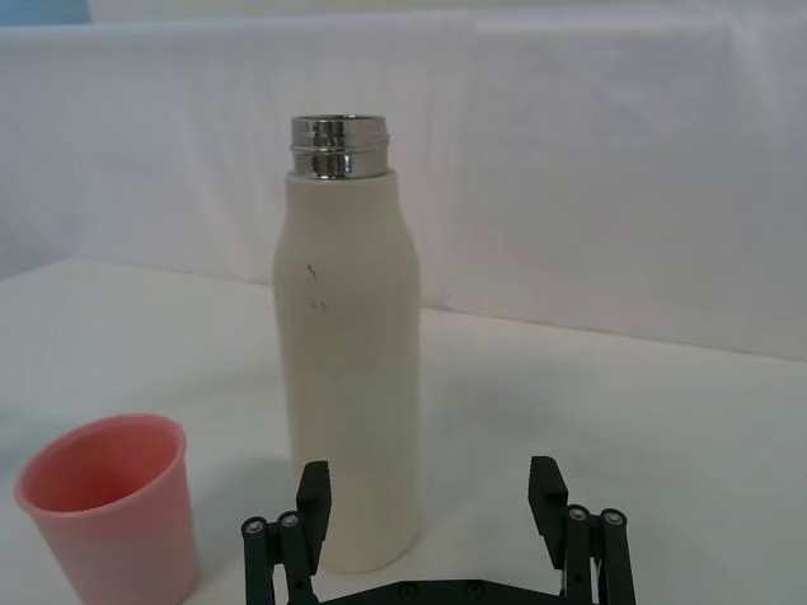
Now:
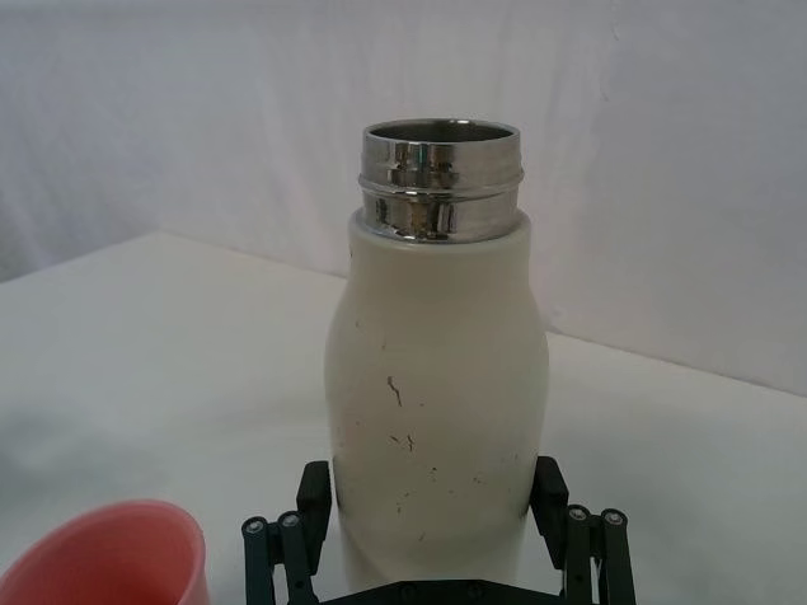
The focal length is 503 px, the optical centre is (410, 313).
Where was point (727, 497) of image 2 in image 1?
[579, 403]
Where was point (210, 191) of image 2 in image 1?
[127, 215]
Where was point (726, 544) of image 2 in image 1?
[576, 430]
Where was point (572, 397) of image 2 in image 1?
[465, 353]
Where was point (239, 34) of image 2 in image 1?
[152, 72]
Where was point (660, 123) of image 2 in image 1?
[506, 134]
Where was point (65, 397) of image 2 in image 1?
[5, 399]
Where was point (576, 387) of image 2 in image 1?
[467, 346]
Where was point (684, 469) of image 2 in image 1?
[549, 390]
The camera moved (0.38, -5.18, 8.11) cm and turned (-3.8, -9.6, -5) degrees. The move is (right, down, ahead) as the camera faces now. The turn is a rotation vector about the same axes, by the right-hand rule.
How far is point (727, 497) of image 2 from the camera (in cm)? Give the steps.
Same point in image 1: (579, 403)
Lens distortion: small
Without the rotation = (579, 403) rotated by (3.8, 9.6, 5) degrees = (669, 393)
Shift in y = 393 - 497 = -104 px
Pixels from centre = 393 - 313 = 80 px
Depth = (focal length * move down - pixels from centre * move ahead) / shift = (503 * (-5.18) - 80 * 8.11) / (-104) = (-2605.54 - 648.8) / (-104) = -3254.34 / (-104) = 31.3 cm
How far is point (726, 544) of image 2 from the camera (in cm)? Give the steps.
Same point in image 1: (576, 430)
Lens distortion: small
Without the rotation = (576, 430) rotated by (3.8, 9.6, 5) degrees = (662, 421)
Shift in y = 421 - 544 = -123 px
Pixels from centre = 421 - 313 = 108 px
Depth = (focal length * move down - pixels from centre * move ahead) / shift = (503 * (-5.18) - 108 * 8.11) / (-123) = (-2605.54 - 875.88) / (-123) = -3481.42 / (-123) = 28.3 cm
